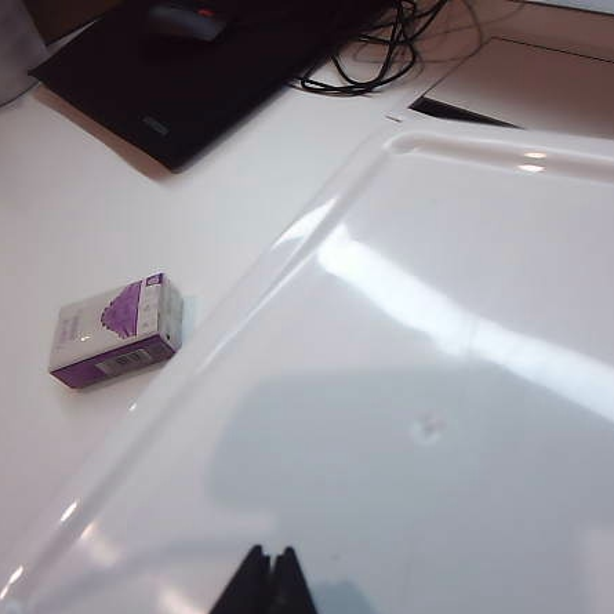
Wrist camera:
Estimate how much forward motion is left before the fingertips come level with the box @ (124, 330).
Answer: 254 millimeters
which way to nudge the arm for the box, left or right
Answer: left
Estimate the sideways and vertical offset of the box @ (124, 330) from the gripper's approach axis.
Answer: 121 millimeters left and 115 millimeters down
